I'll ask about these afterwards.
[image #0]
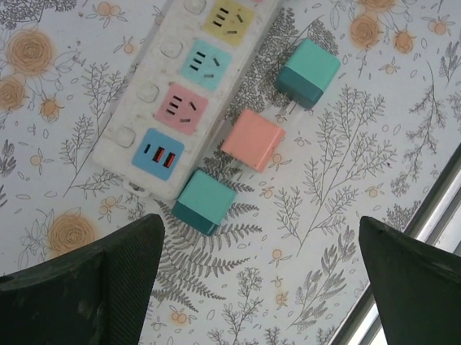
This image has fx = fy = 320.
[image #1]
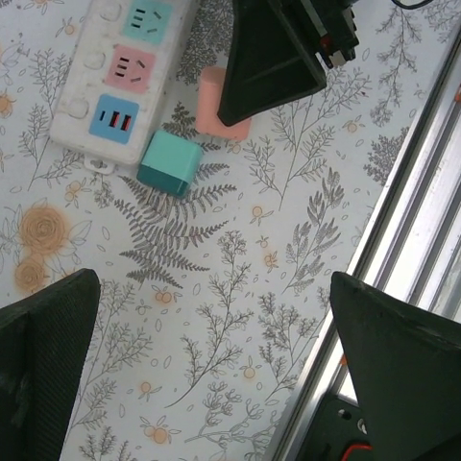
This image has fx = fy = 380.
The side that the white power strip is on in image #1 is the left.
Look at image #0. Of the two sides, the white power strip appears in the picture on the left.
